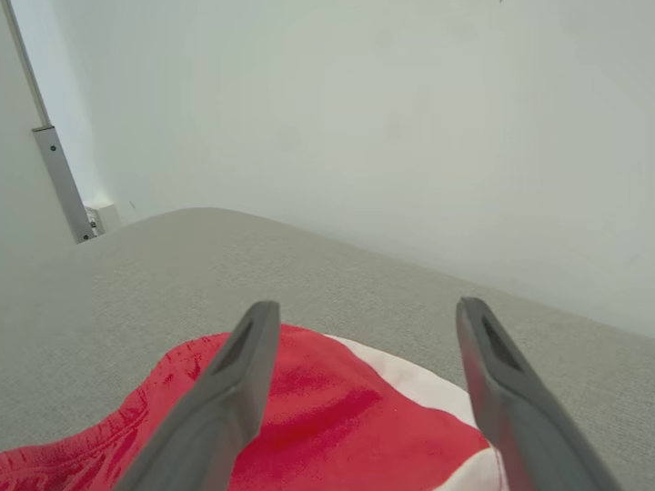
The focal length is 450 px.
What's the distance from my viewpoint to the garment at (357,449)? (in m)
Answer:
0.233
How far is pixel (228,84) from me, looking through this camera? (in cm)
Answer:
76.5
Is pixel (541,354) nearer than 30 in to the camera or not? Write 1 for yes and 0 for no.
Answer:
1
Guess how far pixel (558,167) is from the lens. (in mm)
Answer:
466
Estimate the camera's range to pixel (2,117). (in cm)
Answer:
105.4
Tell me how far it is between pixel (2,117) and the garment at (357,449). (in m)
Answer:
1.142
